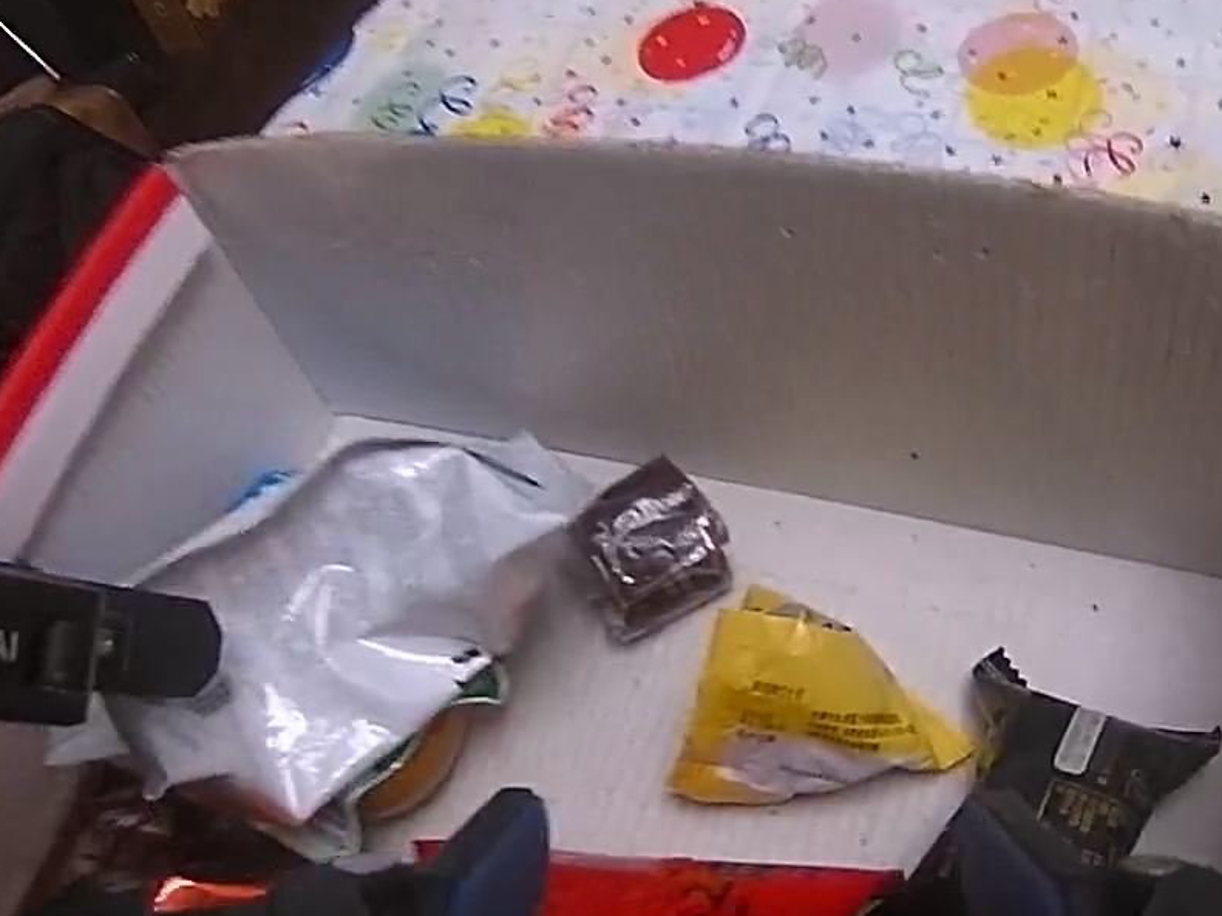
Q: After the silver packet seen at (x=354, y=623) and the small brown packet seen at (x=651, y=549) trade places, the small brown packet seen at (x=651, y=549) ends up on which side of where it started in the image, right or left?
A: left
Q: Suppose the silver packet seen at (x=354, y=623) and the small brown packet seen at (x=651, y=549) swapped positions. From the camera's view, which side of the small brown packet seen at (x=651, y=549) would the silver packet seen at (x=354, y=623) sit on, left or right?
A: right
